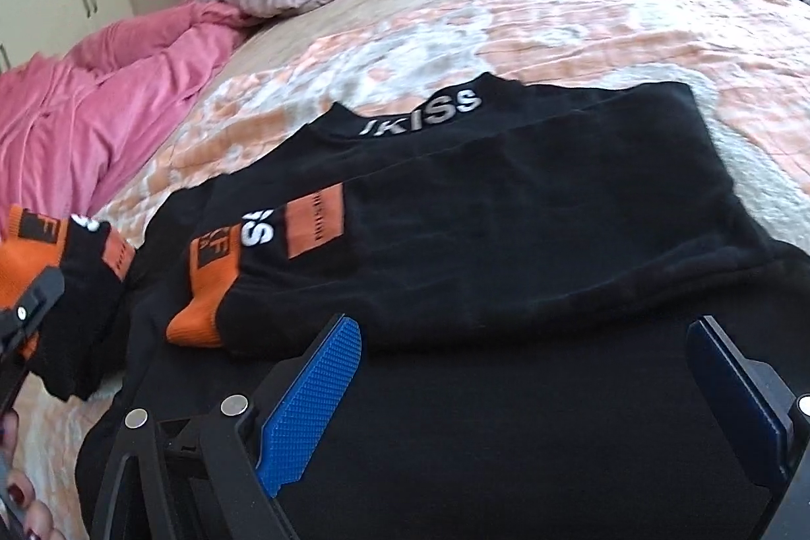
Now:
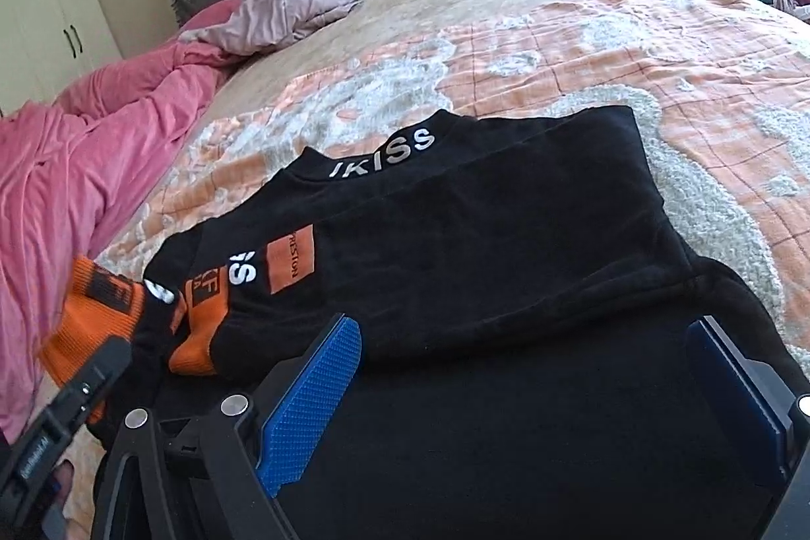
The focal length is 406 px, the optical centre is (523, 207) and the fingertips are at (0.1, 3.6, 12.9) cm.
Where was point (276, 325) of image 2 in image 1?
[295, 293]
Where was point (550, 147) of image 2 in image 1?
[611, 118]
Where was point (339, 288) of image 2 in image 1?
[372, 255]
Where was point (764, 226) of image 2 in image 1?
out of view
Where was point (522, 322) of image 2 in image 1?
[594, 300]
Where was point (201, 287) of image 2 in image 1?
[208, 247]
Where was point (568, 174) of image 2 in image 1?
[632, 147]
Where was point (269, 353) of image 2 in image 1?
[285, 326]
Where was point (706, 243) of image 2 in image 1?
[775, 228]
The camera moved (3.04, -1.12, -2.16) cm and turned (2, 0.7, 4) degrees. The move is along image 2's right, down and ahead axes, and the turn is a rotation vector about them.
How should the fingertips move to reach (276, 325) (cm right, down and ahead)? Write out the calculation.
Same point in image 1: (295, 293)
Lens distortion: too large to triangulate
Depth by eye ≈ 19.8 cm
Right of the camera ≈ -14.4 cm
Down from the camera ≈ 6.9 cm
Offset = (right, down, depth) − fingertips = (-14.4, 6.9, 19.8) − (0.1, 3.6, 12.9) = (-14.5, 3.3, 6.9) cm
Between the fingers? no
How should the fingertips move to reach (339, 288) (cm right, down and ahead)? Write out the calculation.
Same point in image 1: (372, 255)
Lens distortion: too large to triangulate
Depth by eye ≈ 22.0 cm
Right of the camera ≈ -10.9 cm
Down from the camera ≈ 4.8 cm
Offset = (right, down, depth) − fingertips = (-10.9, 4.8, 22.0) − (0.1, 3.6, 12.9) = (-11.0, 1.2, 9.1) cm
Between the fingers? no
